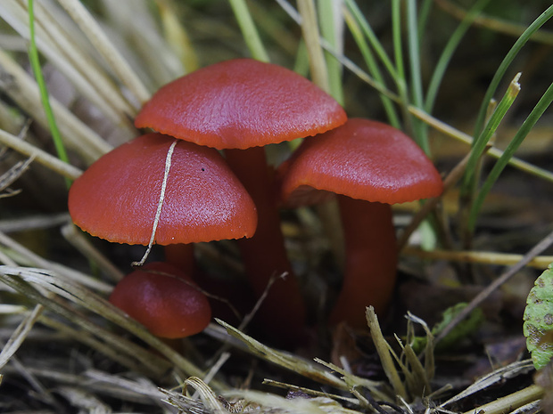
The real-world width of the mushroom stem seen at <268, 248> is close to 0.6 centimetres.
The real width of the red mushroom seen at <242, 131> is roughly 2.4 centimetres.
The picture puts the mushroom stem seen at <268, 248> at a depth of 9.3 centimetres.
